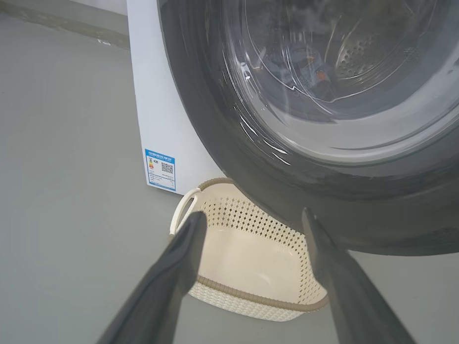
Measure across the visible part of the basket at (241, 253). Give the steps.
Real span: about 26.4 cm
Opposite edges: (212, 180), (269, 320)
Span in the image = sqrt((269 - 212)^2 + (320 - 180)^2) = 151 px
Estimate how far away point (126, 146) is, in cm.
67.4
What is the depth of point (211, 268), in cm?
49.1
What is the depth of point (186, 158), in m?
0.496
